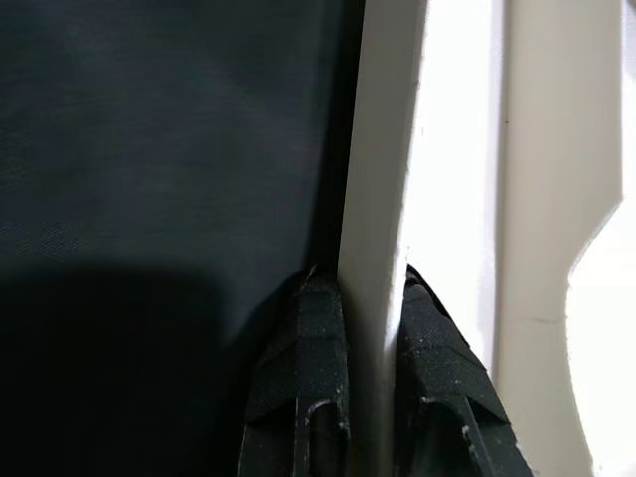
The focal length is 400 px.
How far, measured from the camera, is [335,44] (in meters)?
0.110

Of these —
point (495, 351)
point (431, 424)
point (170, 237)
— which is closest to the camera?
point (431, 424)

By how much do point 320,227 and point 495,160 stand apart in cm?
8.2

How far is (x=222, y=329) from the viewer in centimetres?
8.9

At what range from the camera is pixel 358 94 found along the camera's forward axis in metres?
0.103

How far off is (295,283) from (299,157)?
34 millimetres

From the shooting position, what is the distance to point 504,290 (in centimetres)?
13.5

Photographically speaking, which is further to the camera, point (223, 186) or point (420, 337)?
point (223, 186)

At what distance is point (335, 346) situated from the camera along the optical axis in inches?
2.57

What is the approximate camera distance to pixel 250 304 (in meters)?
0.091

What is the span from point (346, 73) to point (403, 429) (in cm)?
9.0

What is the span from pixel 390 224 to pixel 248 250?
3.8cm

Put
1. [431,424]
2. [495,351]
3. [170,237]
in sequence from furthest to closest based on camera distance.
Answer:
[495,351] → [170,237] → [431,424]

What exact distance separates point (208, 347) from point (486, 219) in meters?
0.101

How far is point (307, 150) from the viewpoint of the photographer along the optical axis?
10.3 centimetres

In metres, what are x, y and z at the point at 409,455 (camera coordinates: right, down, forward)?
(0.014, 0.034, 0.062)

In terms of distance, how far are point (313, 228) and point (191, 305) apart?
0.113 feet

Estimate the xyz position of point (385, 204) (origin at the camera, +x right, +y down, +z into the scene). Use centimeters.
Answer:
(1.2, -0.6, 7.5)

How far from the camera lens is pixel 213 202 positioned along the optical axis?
95mm

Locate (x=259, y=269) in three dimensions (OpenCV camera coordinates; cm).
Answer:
(-1.4, 0.8, 9.4)

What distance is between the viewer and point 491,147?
14.5 cm

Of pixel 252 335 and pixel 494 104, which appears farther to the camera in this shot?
pixel 494 104

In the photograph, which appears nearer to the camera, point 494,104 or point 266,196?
point 266,196
